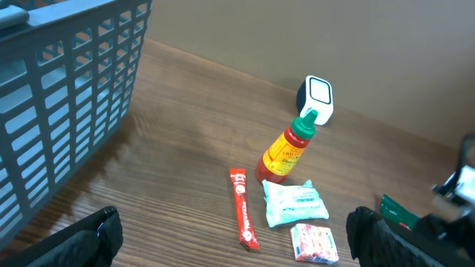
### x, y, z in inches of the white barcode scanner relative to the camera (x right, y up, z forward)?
(8.6, 4.4, 26.9)

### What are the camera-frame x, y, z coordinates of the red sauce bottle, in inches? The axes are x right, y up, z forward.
(2.9, -1.8, 17.1)

